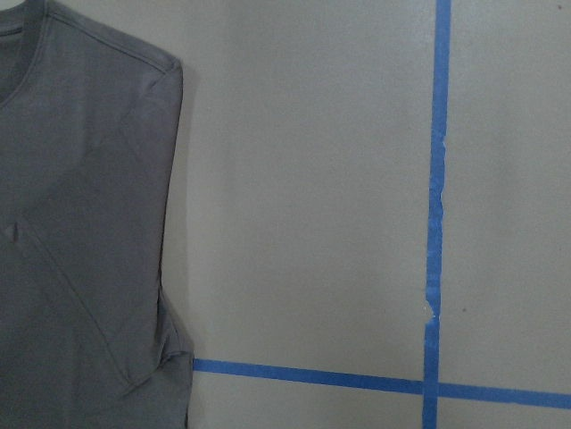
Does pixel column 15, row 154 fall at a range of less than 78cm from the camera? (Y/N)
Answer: Y.
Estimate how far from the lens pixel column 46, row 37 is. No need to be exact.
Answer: 36cm.
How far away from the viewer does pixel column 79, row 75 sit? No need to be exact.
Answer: 35cm.
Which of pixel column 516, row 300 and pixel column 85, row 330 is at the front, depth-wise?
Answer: Pixel column 516, row 300.
